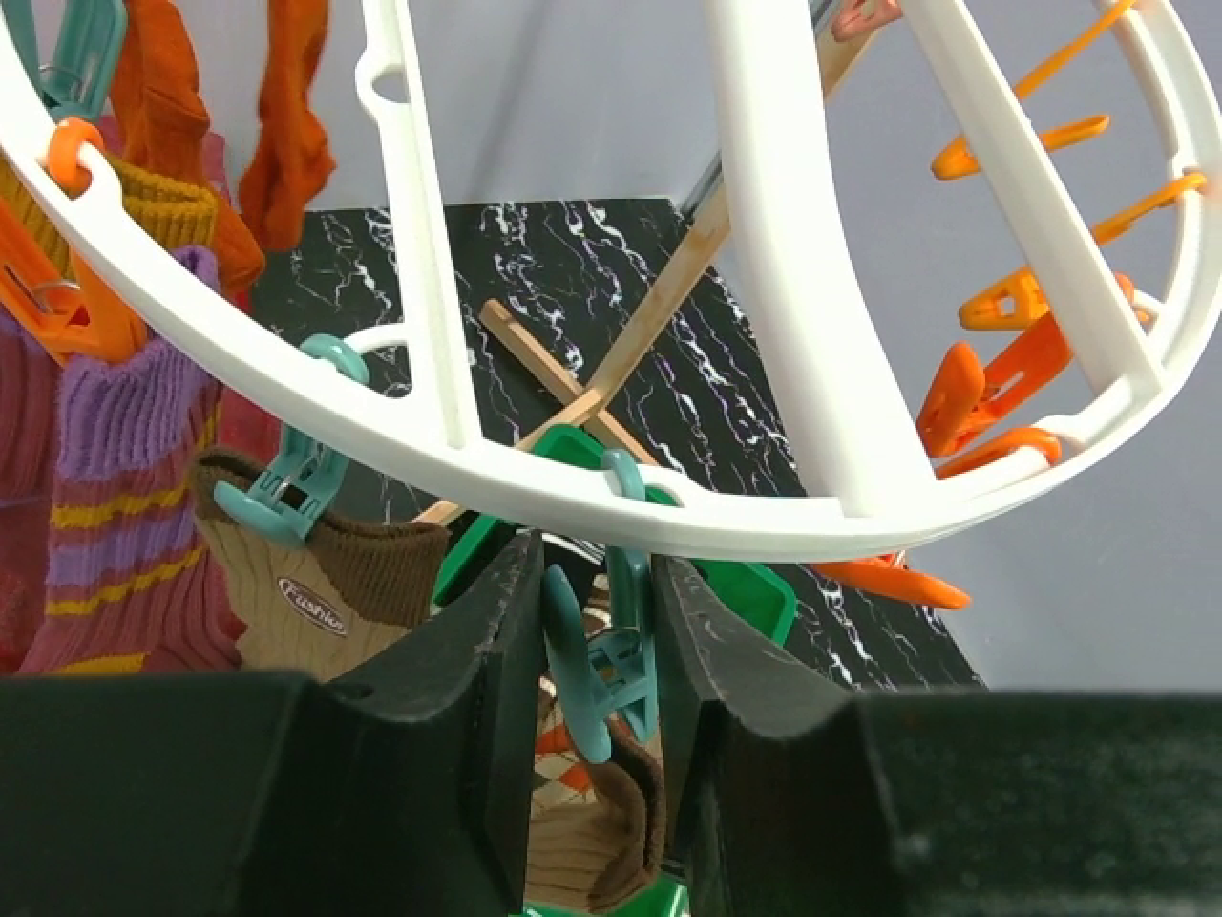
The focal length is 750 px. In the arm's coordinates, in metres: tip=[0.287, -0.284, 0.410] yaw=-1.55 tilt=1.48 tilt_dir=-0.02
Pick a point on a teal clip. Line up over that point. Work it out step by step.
Teal clip: pixel (308, 467)
Spot straight below the gripper: (604, 561)
Gap right in the picture ≈ -0.059 m
Gap up in the picture ≈ 0.013 m
Picture right, in the arm's axes = (cos(yaw), sin(yaw)) = (cos(-1.55), sin(-1.55)) = (0.021, -1.000)
Picture up, in the arm's axes = (-sin(yaw), cos(yaw)) = (1.000, 0.021)
Move = gap right · picture right + gap up · picture up = -0.059 · (0.021, -1.000) + 0.013 · (1.000, 0.021) = (0.012, 0.059) m
Target = tip + move = (0.287, -0.284) + (0.012, 0.059) = (0.299, -0.225) m
Distance to move = √(0.012² + 0.059²) = 0.060 m
Lined up before moving (within 0.02 m)? 0.060 ≥ 0.02, so no
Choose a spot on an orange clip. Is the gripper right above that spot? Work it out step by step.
Orange clip: pixel (969, 396)
Spot straight below the gripper: (604, 561)
Gap right in the picture ≈ 0.075 m
Gap up in the picture ≈ 0.042 m
Picture right, in the arm's axes = (cos(yaw), sin(yaw)) = (cos(-1.55), sin(-1.55)) = (0.021, -1.000)
Picture up, in the arm's axes = (-sin(yaw), cos(yaw)) = (1.000, 0.021)
Move = gap right · picture right + gap up · picture up = 0.075 · (0.021, -1.000) + 0.042 · (1.000, 0.021) = (0.044, -0.074) m
Target = tip + move = (0.287, -0.284) + (0.044, -0.074) = (0.331, -0.358) m
Distance to move = √(0.044² + (-0.074)²) = 0.086 m
Lined up (within 0.02 m)? 0.086 ≥ 0.02, so no
